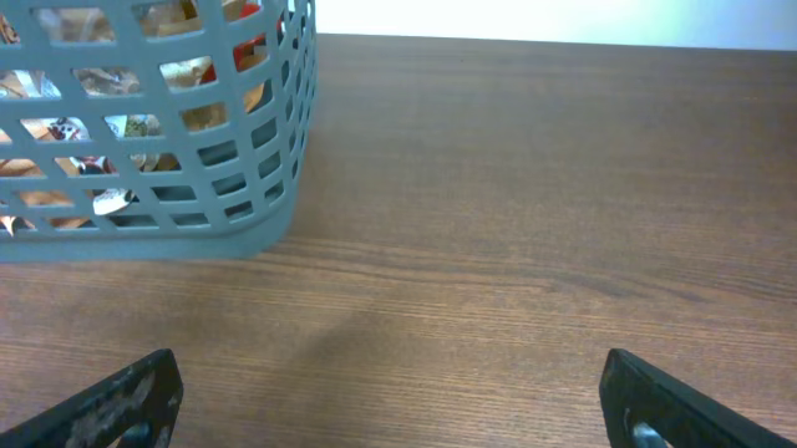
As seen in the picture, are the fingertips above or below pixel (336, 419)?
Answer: above
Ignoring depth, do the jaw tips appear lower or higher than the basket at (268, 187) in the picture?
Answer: lower
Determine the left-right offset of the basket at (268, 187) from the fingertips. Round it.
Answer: left by 8 centimeters
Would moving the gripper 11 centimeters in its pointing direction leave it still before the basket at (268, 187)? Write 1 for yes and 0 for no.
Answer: 1
